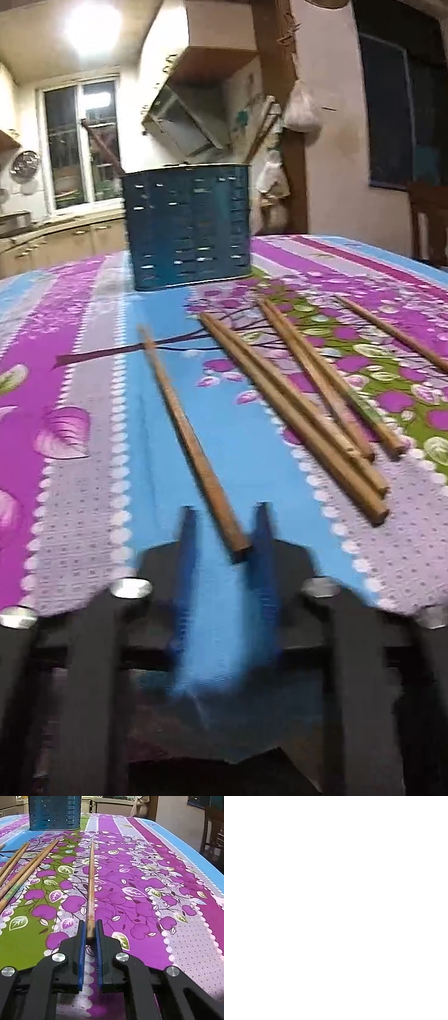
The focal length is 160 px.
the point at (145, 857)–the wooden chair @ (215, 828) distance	1872 mm
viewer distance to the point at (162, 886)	210 mm
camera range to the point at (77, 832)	367 mm
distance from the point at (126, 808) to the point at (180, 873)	1637 mm
